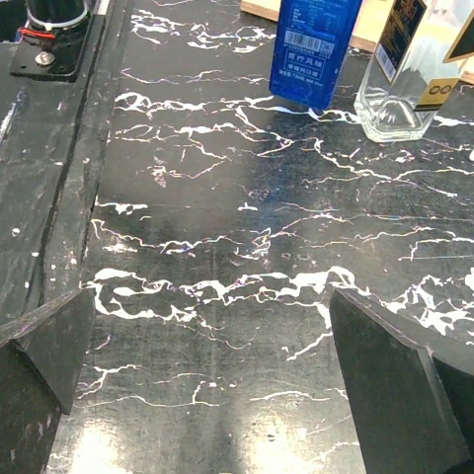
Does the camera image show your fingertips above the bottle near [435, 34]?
no

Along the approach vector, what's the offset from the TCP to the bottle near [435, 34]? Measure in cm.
24.8

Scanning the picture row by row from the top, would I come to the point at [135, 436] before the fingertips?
no

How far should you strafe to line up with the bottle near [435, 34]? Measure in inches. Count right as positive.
+6.8

